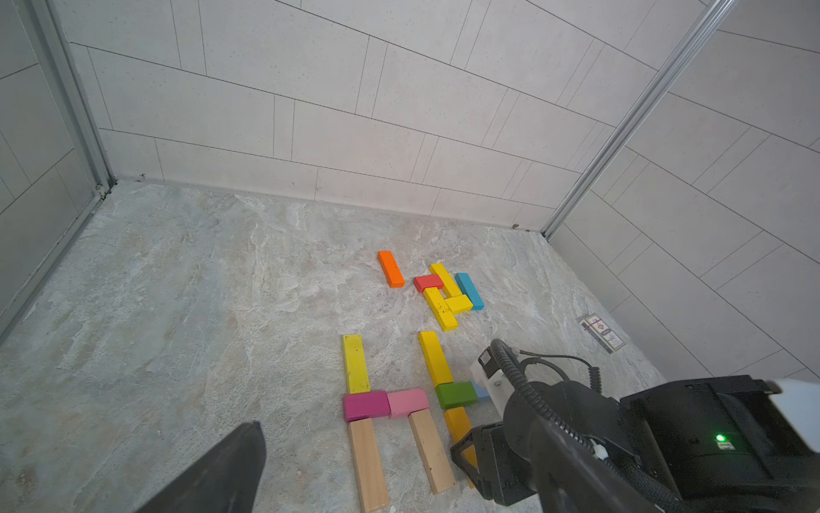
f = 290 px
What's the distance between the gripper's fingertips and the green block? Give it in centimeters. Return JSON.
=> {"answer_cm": 36.9}
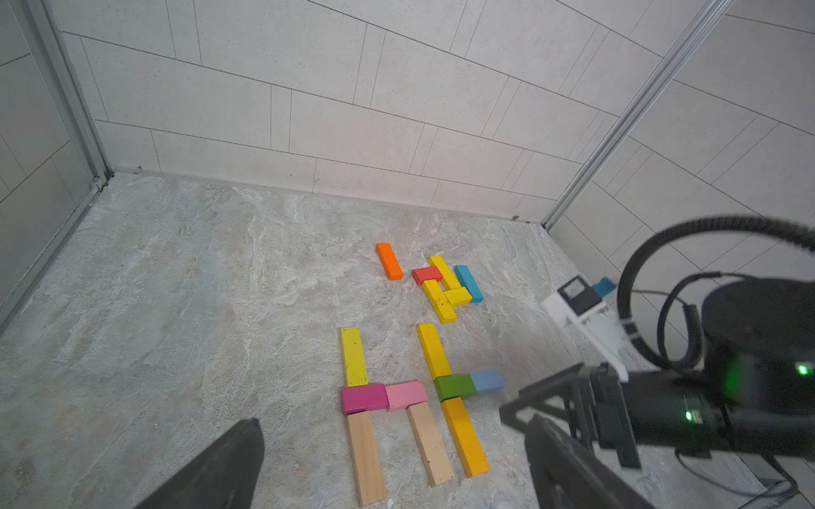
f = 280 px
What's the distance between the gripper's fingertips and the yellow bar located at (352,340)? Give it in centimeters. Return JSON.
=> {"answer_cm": 34.2}
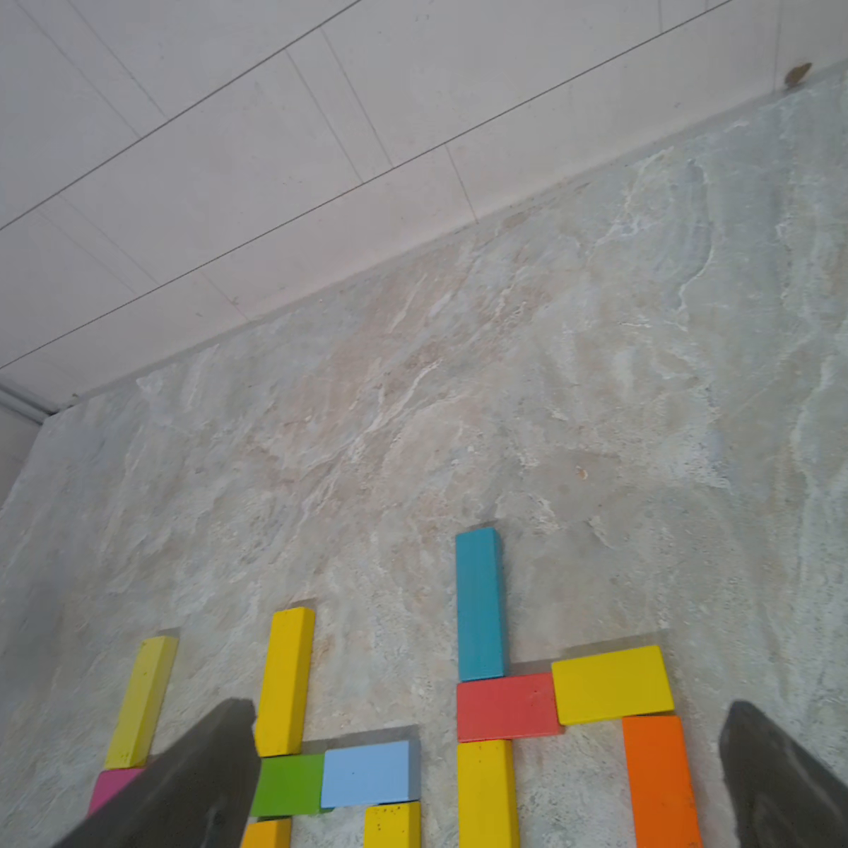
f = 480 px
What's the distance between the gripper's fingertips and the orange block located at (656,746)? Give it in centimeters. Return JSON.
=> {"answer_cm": 19.2}
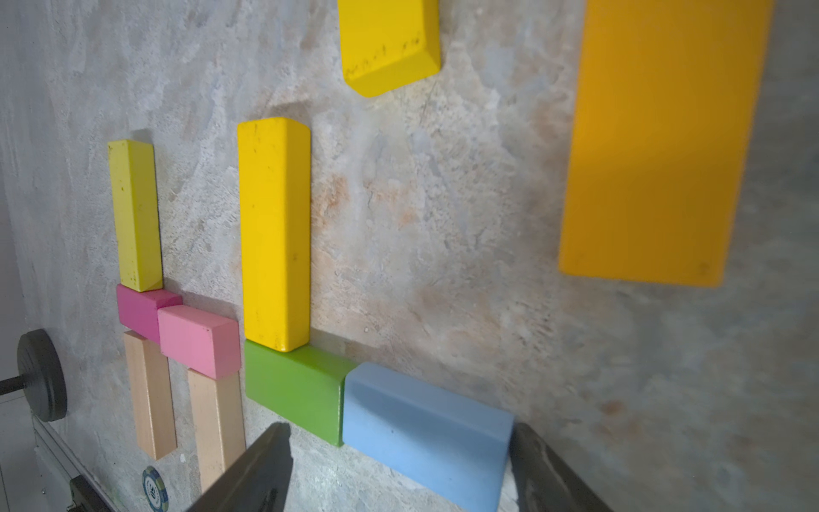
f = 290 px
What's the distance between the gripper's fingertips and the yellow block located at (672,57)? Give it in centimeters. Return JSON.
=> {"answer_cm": 11.5}
